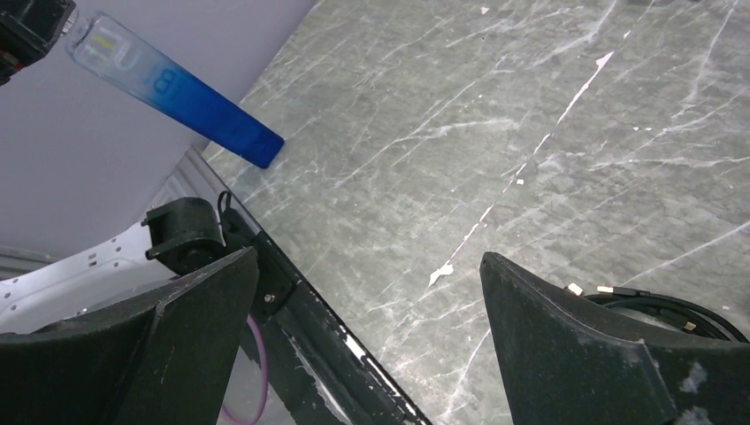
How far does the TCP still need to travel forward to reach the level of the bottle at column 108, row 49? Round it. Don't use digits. thirty centimetres
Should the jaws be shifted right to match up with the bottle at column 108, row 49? no
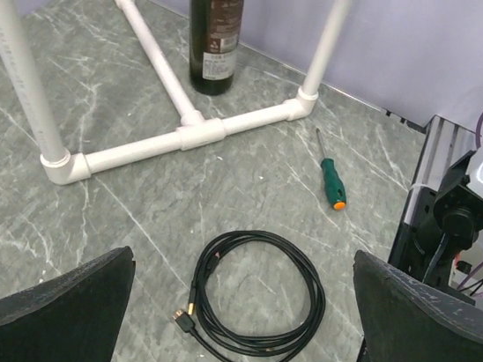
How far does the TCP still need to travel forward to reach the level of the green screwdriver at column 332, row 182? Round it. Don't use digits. thirty centimetres
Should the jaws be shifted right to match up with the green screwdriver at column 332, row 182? yes
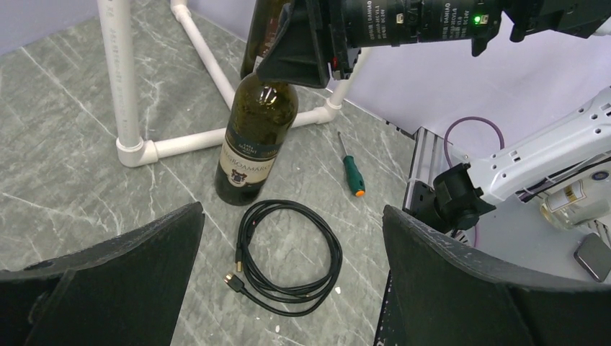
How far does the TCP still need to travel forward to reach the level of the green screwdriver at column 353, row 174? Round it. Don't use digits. twenty-eight centimetres
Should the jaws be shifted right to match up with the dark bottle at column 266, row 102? no
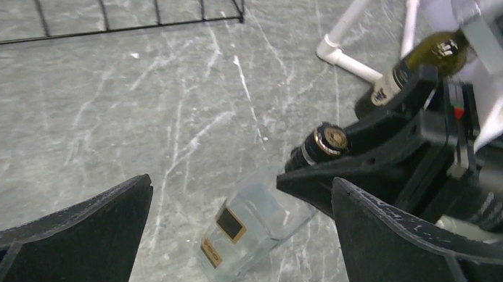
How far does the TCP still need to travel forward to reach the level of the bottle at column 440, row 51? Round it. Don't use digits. thirty-two centimetres
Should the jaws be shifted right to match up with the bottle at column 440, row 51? yes
